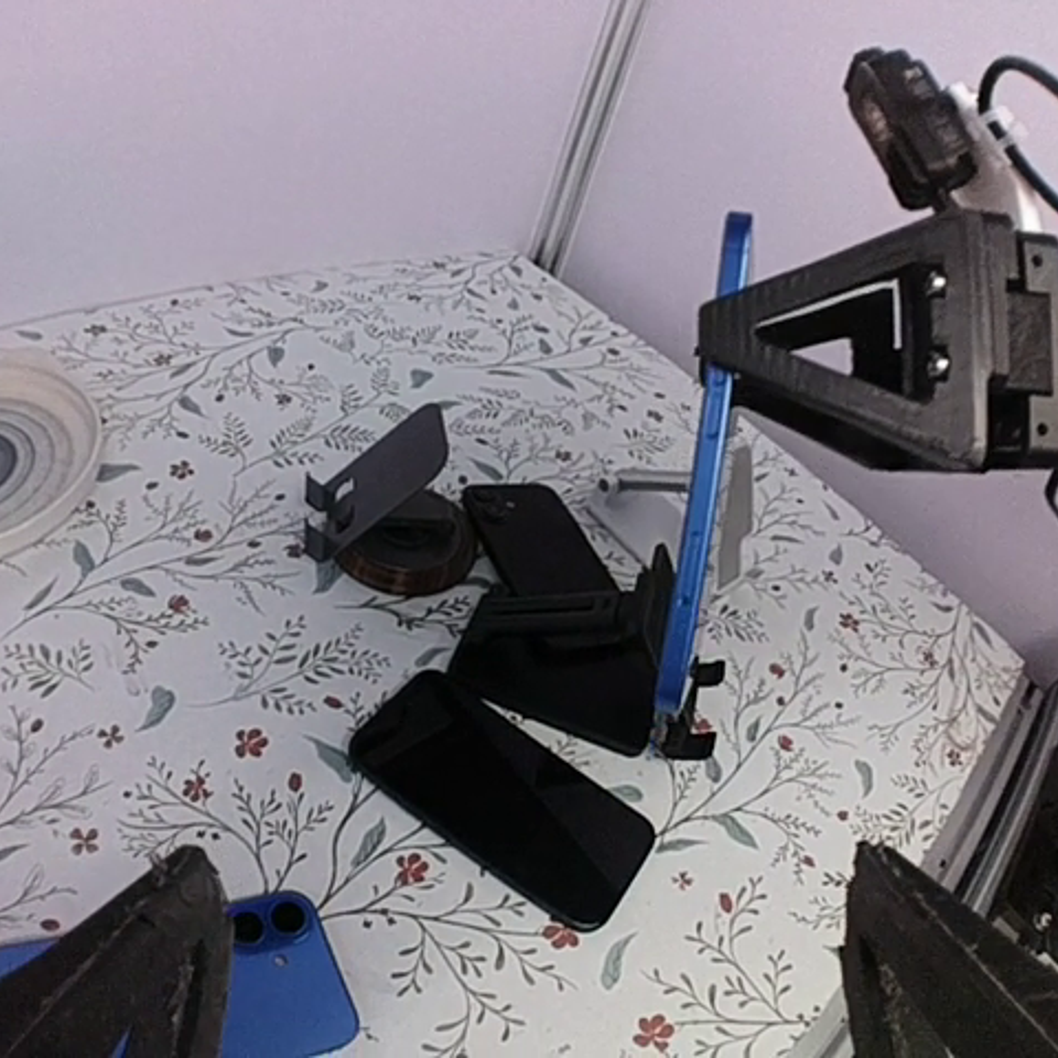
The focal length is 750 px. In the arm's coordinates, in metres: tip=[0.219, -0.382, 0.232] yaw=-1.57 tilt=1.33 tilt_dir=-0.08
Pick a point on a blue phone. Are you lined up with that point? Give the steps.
Blue phone: pixel (287, 1001)
Where the gripper would land if lowered vertically: below the image
Gap right in the image ≈ -0.031 m
Gap up in the image ≈ 0.024 m
Image right, in the arm's axes = (cos(yaw), sin(yaw)) = (cos(-1.57), sin(-1.57)) = (0.001, -1.000)
Image up, in the arm's axes = (-sin(yaw), cos(yaw)) = (1.000, 0.001)
Move = gap right * image right + gap up * image up = -0.031 * (0.001, -1.000) + 0.024 * (1.000, 0.001) = (0.024, 0.031) m
New position = tip + move = (0.219, -0.382) + (0.024, 0.031) = (0.243, -0.351) m
Length of the move = sqrt(0.024^2 + 0.031^2) = 0.039 m
Lined up (within 0.02 m)? 0.039 >= 0.02, so no
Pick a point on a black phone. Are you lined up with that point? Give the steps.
Black phone: pixel (439, 750)
Where the gripper would land if lowered vertically: below the image
Gap right in the image ≈ 0.019 m
Gap up in the image ≈ 0.155 m
Image right, in the arm's axes = (cos(yaw), sin(yaw)) = (cos(-1.57), sin(-1.57)) = (0.001, -1.000)
Image up, in the arm's axes = (-sin(yaw), cos(yaw)) = (1.000, 0.001)
Move = gap right * image right + gap up * image up = 0.019 * (0.001, -1.000) + 0.155 * (1.000, 0.001) = (0.155, -0.019) m
New position = tip + move = (0.219, -0.382) + (0.155, -0.019) = (0.374, -0.401) m
Length of the move = sqrt(0.155^2 + (-0.019)^2) = 0.156 m
Lined up (within 0.02 m)? 0.156 >= 0.02, so no
